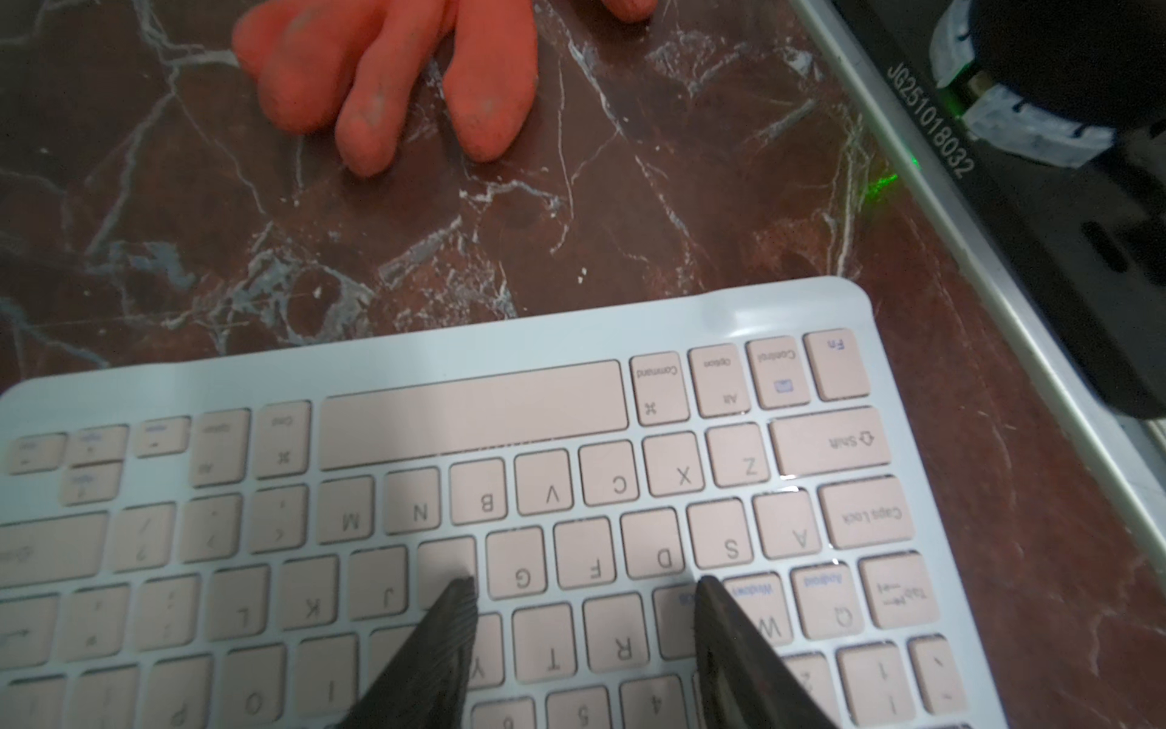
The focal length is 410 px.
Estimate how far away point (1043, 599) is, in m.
0.102
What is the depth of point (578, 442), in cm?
11.0
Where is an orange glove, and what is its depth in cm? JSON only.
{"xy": [377, 76], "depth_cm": 12.6}
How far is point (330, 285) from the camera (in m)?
0.127
